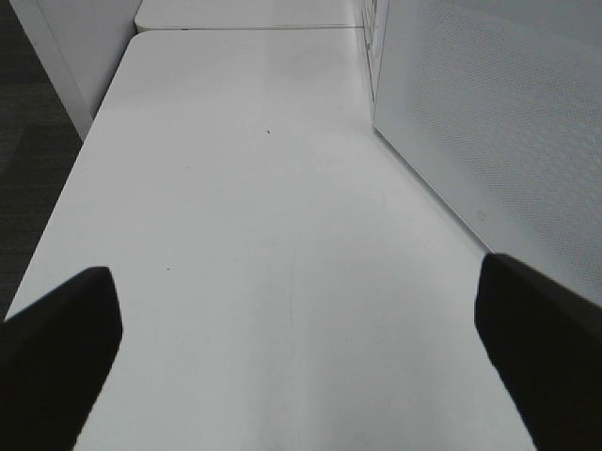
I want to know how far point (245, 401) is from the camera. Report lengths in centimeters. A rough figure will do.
36 cm

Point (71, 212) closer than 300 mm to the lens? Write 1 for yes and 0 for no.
0

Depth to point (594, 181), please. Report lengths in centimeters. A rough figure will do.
30 cm

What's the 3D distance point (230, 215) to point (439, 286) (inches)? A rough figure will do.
8 in

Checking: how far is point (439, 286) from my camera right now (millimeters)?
418 mm

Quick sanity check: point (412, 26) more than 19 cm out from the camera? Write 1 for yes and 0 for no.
1

